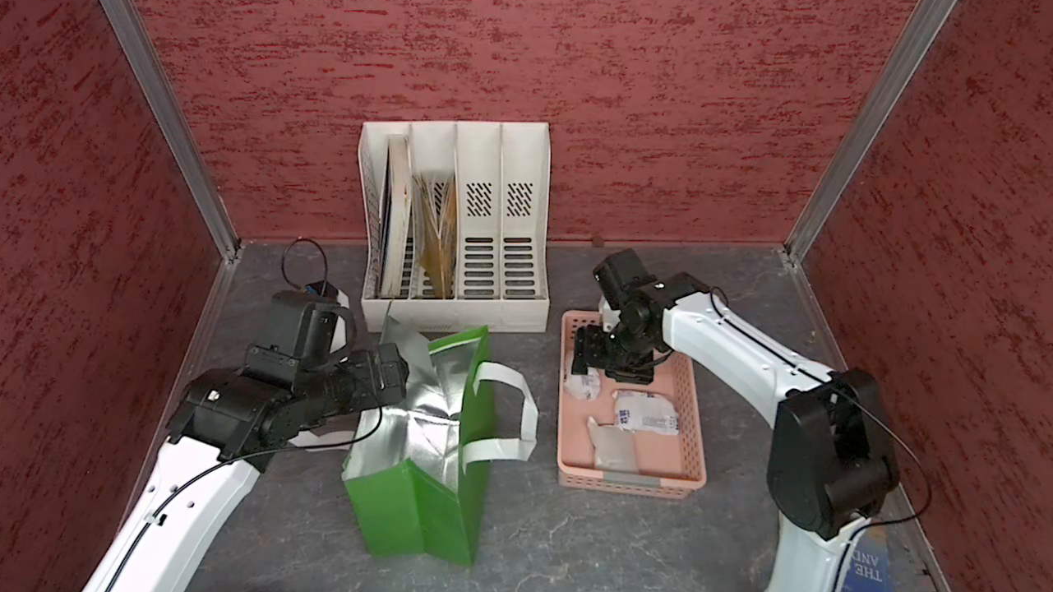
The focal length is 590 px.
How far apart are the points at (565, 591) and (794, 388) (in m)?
0.465
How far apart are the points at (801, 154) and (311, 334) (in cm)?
97.5
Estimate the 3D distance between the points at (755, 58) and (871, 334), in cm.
51.6
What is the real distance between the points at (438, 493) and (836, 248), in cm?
93.2
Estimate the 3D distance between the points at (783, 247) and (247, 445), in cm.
116.9
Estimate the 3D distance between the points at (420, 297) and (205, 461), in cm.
70.9
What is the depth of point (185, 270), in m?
1.115
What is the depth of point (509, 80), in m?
0.984
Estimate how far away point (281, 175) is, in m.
1.144
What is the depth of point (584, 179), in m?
1.149
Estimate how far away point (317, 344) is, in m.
0.543
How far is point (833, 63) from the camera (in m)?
0.961
